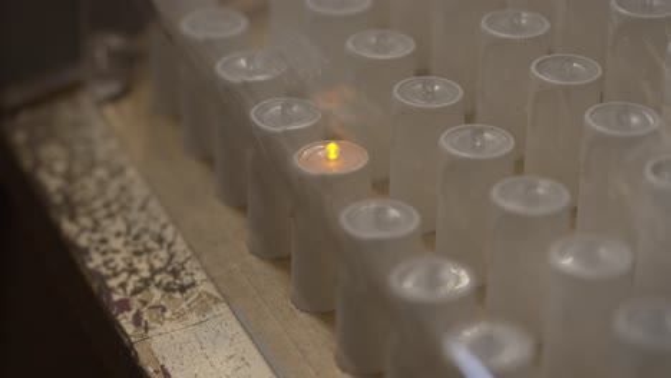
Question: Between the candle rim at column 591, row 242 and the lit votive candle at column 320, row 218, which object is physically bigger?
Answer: the lit votive candle

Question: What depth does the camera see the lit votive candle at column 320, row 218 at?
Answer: roughly 791 mm

